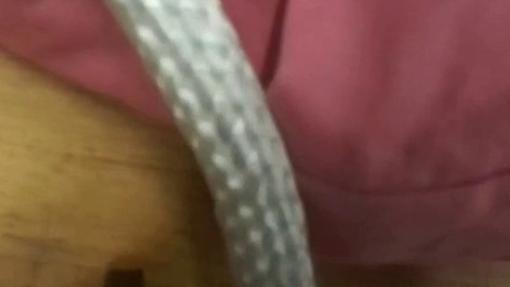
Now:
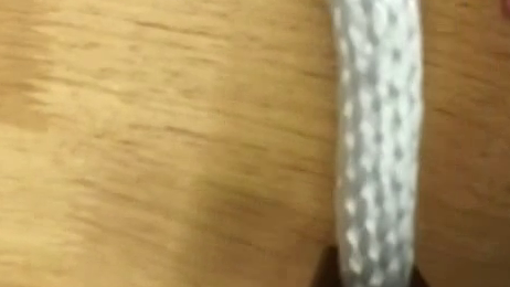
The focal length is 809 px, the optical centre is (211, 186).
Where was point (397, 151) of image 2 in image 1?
out of view
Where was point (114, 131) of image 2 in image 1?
out of view
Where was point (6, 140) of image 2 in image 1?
out of view
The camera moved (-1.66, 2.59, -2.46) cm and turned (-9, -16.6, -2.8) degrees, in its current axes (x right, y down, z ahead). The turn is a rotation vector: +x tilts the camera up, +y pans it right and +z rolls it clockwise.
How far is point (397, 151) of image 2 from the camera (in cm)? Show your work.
Same point in image 1: out of view, so can't triangulate
Estimated depth ≈ 14.5 cm
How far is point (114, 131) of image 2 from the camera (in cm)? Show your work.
Same point in image 1: out of view, so can't triangulate
Estimated depth ≈ 19.7 cm
